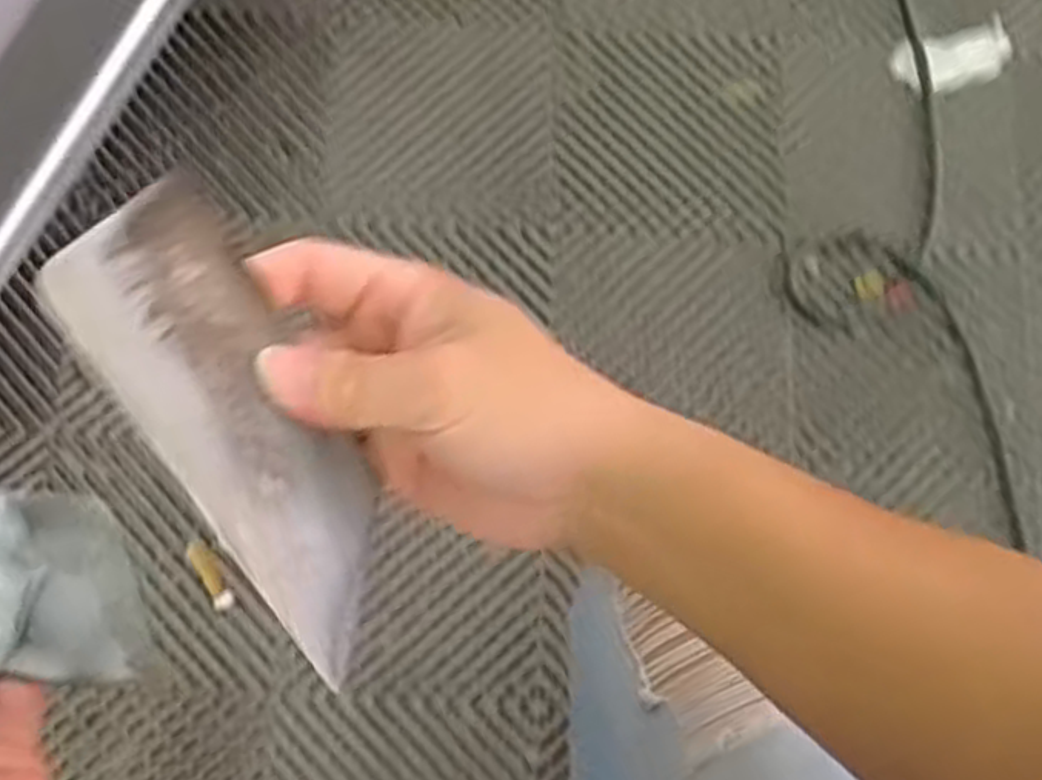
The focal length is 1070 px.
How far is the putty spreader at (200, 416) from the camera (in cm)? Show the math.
Endpoints: (59, 249), (350, 667)
Physical span ≈ 13.7 cm
Span in the image = √((350 - 59)² + (667 - 249)²) = 509 px
Distance = focal length × physical span / span in the image = 1070 × 13.7 / 509 = 28.8 cm
